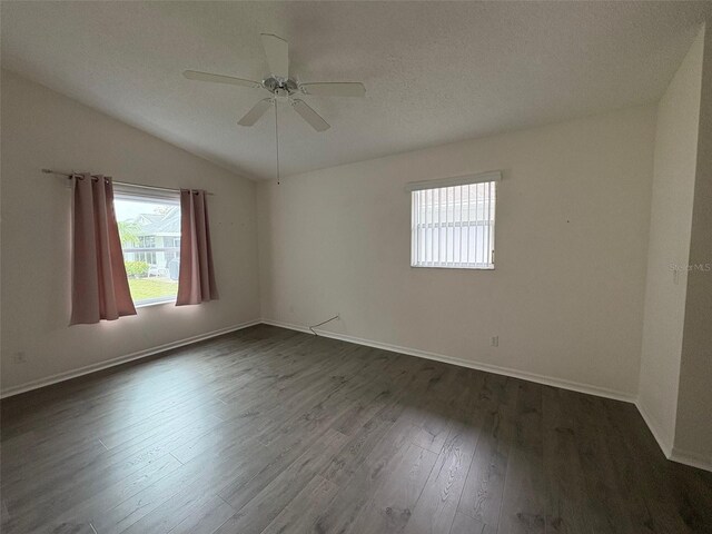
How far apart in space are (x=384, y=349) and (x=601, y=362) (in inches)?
85.5

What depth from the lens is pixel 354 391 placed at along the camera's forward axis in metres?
2.62

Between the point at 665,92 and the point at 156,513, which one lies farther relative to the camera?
the point at 665,92

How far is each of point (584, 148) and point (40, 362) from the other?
5567mm

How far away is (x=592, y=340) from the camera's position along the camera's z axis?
2492mm

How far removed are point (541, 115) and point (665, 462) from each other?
8.76 feet

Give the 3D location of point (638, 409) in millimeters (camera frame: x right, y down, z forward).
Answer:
(2286, 1159, 2248)

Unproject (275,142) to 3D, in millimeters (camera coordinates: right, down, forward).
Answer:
(-985, -1515, 3389)

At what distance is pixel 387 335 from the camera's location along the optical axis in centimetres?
365

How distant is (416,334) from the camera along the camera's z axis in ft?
11.2

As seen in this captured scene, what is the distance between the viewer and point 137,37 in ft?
6.73

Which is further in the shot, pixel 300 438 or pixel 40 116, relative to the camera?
pixel 40 116

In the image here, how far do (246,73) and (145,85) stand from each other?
3.66 feet

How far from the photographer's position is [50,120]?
280 centimetres

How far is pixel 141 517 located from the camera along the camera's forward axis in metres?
1.39

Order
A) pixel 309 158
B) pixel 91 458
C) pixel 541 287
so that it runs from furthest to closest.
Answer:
pixel 309 158 → pixel 541 287 → pixel 91 458

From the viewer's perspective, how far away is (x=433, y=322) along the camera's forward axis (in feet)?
10.8

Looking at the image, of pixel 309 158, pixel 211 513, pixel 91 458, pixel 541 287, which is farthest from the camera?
pixel 309 158

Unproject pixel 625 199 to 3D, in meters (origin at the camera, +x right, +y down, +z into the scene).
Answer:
(2.25, -0.56, 2.31)

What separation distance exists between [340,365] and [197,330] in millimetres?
2370

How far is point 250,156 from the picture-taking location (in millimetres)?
3836

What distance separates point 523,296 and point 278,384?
2599 millimetres

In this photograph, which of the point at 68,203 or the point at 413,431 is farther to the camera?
the point at 68,203
